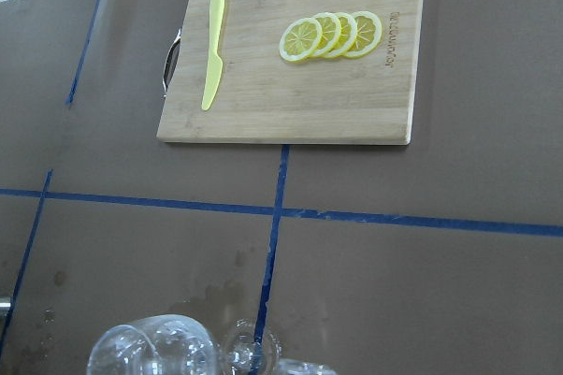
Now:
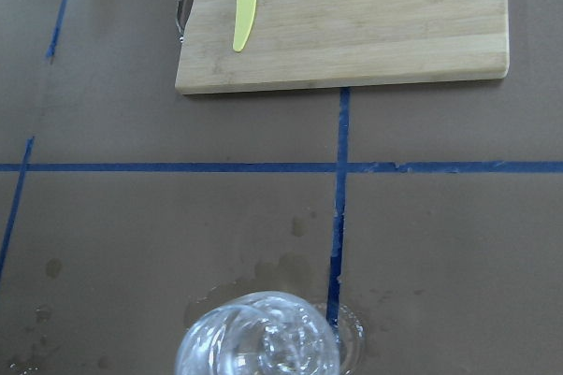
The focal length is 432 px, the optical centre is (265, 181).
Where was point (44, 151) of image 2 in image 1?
[59, 181]
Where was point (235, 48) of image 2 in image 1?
[203, 107]
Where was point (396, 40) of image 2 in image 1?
[324, 108]
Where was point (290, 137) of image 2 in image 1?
[241, 184]
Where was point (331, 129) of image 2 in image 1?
[272, 179]
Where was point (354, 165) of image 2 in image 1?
[287, 211]
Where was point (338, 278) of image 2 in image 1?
[266, 303]
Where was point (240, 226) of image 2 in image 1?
[197, 255]
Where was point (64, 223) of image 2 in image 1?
[69, 242]
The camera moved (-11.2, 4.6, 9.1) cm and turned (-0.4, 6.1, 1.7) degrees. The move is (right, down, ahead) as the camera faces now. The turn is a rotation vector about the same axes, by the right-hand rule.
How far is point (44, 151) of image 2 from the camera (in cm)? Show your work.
In image 1: (59, 181)
Lens distortion: small
Corrected for the turn = (59, 181) rotated by (0.4, -6.1, -1.7) degrees = (-1, 185)
Parallax in x = -1 - 44 = -45 px
Pixels from centre = -1 - 265 = -266 px
Depth = (focal length · move right - pixels from centre · move ahead) / parallax = (432 · (-11.2) - (-266) · 9.1) / (-45) = (-4838.4 - (-2420.6)) / (-45) = -2417.8 / (-45) = 53.7 cm
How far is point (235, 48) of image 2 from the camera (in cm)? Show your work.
In image 1: (203, 107)
Lens distortion: small
Corrected for the turn = (203, 107) rotated by (0.4, -6.1, -1.7) degrees = (153, 105)
Parallax in x = 153 - 235 = -82 px
Pixels from centre = 153 - 265 = -112 px
Depth = (focal length · move right - pixels from centre · move ahead) / parallax = (432 · (-11.2) - (-112) · 9.1) / (-82) = (-4838.4 - (-1019.2)) / (-82) = -3819.2 / (-82) = 46.6 cm
